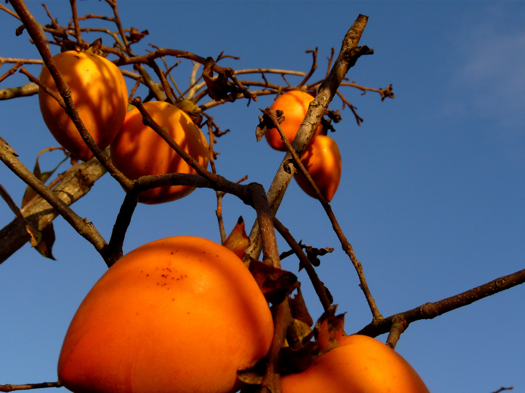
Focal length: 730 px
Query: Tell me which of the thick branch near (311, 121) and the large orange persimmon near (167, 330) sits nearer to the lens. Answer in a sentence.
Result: The large orange persimmon is the nearer one.
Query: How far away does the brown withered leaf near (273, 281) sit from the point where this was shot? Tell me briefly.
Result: Depth: 29cm.
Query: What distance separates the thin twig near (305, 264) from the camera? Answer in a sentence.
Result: The camera is 33cm from the thin twig near (305, 264).
